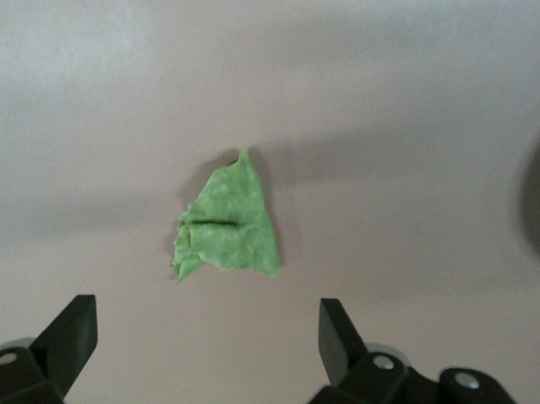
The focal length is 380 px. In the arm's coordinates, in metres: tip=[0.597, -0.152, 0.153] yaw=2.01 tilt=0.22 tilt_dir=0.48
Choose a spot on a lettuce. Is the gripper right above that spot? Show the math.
Lettuce: pixel (228, 222)
Going straight down, the gripper lands at: (216, 202)
Error right in the picture ≈ 0.007 m
Error up in the picture ≈ -0.022 m
Picture right, in the arm's axes = (cos(yaw), sin(yaw)) = (cos(2.01), sin(2.01)) = (-0.425, 0.905)
Picture up, in the arm's axes = (-sin(yaw), cos(yaw)) = (-0.905, -0.425)
Move = error right × picture right + error up × picture up = 0.007 × (-0.425, 0.905) + (-0.022) × (-0.905, -0.425) = (0.017, 0.016) m
Goal = tip + move = (0.597, -0.152) + (0.017, 0.016) = (0.614, -0.136) m
Distance to move = √(0.017² + 0.016²) = 0.023 m
Lined up (within 0.02 m)? 0.023 ≥ 0.02, so no
